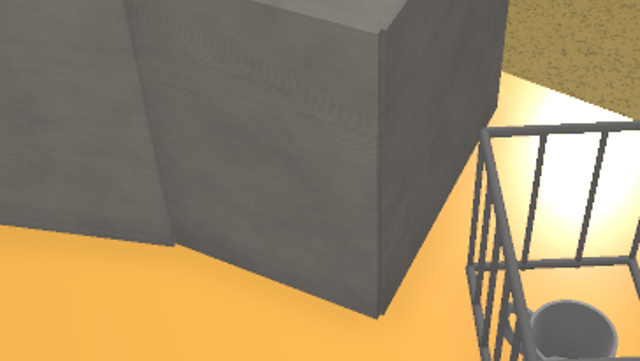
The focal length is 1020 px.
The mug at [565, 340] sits 930 mm from the camera.
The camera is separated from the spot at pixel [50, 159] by 996 mm.
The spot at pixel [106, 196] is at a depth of 1021 mm.
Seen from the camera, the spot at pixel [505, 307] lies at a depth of 827 mm.
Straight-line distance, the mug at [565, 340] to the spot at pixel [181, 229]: 391 mm.
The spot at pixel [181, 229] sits 1043 mm from the camera.
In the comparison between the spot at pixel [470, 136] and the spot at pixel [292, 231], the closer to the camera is the spot at pixel [292, 231].
